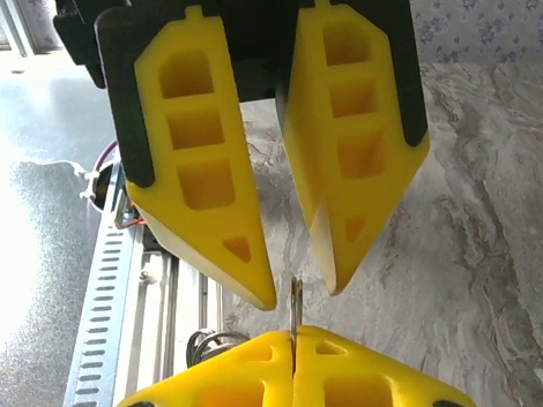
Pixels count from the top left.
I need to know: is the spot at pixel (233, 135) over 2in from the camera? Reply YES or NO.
YES
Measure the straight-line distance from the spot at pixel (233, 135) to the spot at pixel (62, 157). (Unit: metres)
0.540m
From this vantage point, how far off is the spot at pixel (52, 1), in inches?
26.6in
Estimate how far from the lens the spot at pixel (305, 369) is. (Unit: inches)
2.9in
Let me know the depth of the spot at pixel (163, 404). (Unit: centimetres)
6.6cm
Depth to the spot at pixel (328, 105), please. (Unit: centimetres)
9.7cm
